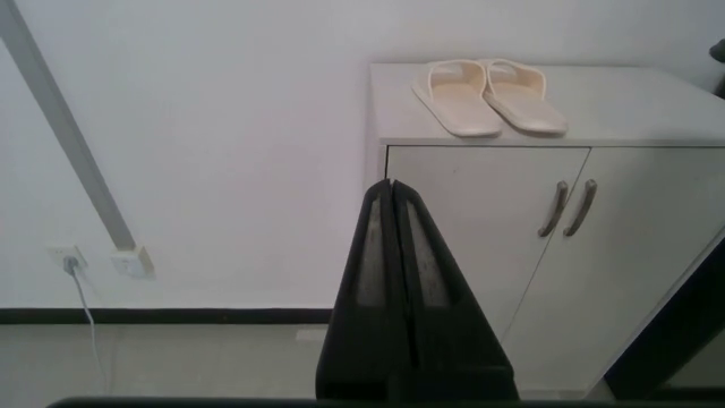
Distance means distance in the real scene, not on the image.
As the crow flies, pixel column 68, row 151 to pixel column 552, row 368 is 100.1 cm.
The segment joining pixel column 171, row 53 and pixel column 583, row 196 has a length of 62.7 cm.
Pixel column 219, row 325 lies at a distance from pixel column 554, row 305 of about 79.0 cm.
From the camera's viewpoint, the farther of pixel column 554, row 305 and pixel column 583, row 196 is pixel column 554, row 305.
